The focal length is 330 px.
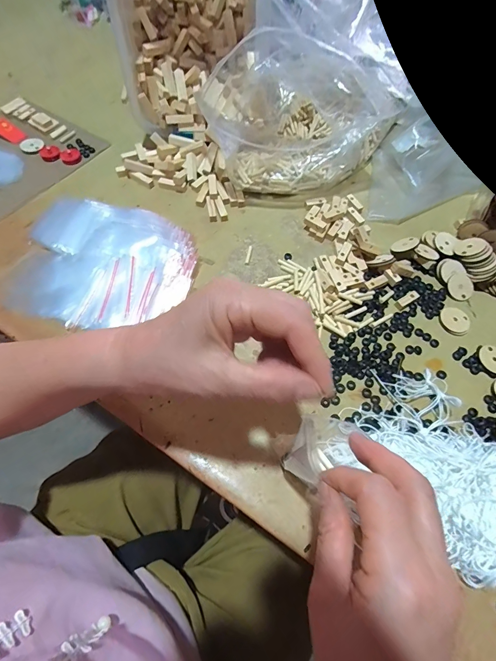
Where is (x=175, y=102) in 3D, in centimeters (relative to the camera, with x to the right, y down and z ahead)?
(-11.1, -34.8, 50.0)

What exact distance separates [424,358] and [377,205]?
24.2 centimetres

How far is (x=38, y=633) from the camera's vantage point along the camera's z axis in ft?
0.707

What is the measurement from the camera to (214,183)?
1.582 feet

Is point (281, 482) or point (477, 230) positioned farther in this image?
point (477, 230)

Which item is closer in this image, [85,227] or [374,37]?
[85,227]

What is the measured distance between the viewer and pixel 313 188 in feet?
1.612

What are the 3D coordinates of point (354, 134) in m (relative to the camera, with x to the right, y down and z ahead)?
(0.145, -0.268, 0.445)

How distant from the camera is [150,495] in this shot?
42.4 cm

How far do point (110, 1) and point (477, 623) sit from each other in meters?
0.768

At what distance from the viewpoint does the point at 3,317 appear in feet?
1.268

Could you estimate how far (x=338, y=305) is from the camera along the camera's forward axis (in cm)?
39.4

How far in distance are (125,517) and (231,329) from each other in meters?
0.355

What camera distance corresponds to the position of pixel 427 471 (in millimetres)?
284

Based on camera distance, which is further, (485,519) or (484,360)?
(484,360)

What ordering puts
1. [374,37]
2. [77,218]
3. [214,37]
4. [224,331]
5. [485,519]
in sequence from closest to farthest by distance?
[224,331] → [485,519] → [77,218] → [214,37] → [374,37]

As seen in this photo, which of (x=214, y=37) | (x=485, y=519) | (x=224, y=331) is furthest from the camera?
(x=214, y=37)

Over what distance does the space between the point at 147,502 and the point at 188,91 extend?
0.593 meters

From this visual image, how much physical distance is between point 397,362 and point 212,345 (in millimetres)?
267

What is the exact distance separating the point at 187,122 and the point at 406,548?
56.9 cm

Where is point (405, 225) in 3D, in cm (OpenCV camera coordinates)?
(22.9, -15.3, 47.4)

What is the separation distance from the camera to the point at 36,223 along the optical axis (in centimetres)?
44.8
